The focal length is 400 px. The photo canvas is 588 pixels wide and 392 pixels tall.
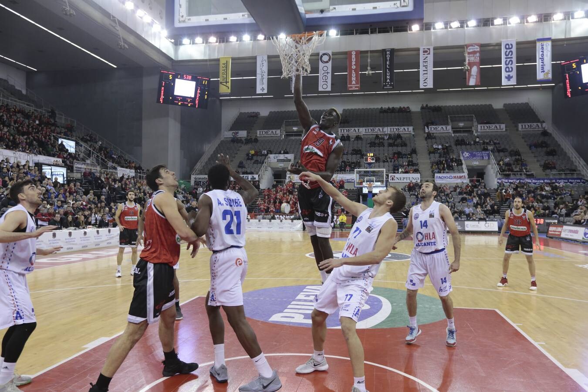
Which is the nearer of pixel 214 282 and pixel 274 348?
pixel 214 282

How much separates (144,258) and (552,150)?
37.0 metres

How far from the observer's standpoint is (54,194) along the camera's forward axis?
55.4 feet

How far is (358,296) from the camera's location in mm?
3686

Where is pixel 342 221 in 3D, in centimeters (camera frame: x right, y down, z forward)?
(307, 161, 2548)

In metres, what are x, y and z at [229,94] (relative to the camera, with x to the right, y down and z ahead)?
(-6.22, -9.74, 38.78)

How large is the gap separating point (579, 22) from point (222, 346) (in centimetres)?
3009

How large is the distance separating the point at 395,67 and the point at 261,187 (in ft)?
46.8

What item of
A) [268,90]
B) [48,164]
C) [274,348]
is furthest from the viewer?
[268,90]

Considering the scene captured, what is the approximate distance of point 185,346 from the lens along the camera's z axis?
479 cm

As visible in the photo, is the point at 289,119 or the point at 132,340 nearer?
the point at 132,340

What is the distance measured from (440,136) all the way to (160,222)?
36.1 metres

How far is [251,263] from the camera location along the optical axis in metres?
11.9

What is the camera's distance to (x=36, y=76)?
104 ft

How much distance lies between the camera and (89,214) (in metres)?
16.7

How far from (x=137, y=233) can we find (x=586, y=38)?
29.1 meters

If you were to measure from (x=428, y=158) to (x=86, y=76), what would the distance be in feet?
92.4

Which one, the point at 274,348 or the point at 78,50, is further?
the point at 78,50

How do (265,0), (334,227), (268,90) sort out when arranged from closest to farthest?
(265,0) < (334,227) < (268,90)

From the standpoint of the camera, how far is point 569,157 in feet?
107

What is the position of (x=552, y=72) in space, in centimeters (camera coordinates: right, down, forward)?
(2056, -978, 3206)

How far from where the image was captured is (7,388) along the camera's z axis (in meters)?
3.50

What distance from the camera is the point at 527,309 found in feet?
22.2
